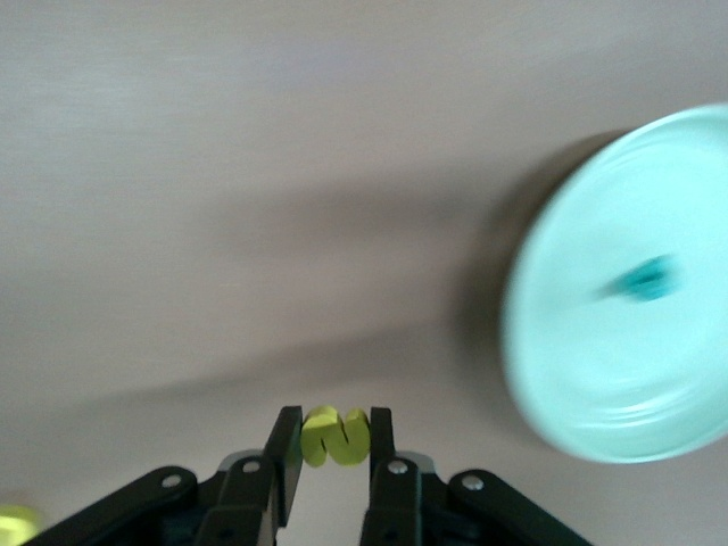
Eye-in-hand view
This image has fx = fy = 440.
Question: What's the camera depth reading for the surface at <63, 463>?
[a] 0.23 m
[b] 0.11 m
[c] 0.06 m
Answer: a

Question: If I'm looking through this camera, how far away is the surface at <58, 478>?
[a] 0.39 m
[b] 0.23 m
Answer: b

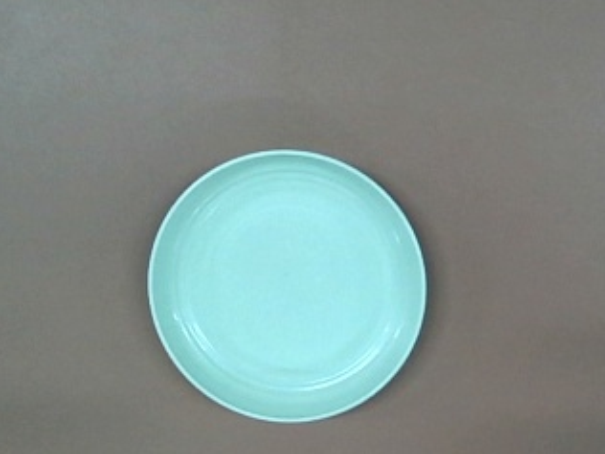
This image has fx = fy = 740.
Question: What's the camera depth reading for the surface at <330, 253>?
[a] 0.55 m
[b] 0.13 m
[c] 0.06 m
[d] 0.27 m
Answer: a

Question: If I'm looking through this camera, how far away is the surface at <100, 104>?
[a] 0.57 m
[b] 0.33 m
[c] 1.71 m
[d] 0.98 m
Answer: a

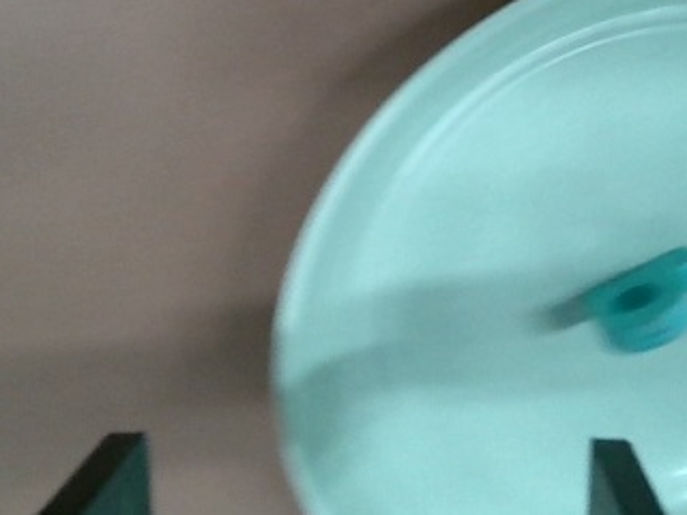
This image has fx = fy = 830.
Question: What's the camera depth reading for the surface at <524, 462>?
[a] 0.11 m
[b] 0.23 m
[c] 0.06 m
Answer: b

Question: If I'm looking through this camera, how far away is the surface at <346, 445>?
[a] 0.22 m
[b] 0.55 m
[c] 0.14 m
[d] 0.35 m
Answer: a

